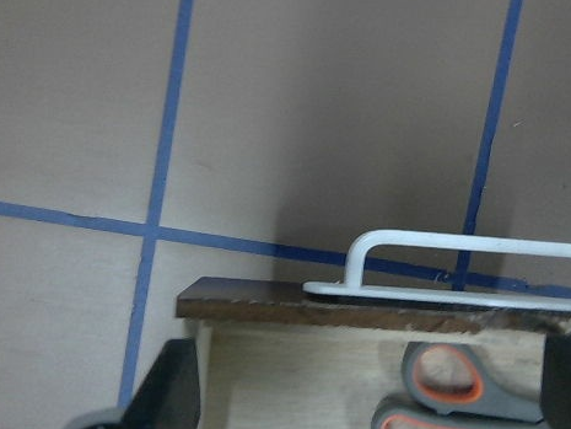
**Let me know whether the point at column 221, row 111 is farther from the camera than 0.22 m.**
yes

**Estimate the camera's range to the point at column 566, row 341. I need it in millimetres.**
Looks like 132 mm.

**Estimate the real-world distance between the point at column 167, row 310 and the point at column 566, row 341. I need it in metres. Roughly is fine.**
0.35 m or so.

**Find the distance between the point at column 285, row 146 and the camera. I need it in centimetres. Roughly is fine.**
Maybe 43 cm.

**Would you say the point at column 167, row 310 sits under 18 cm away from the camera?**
no

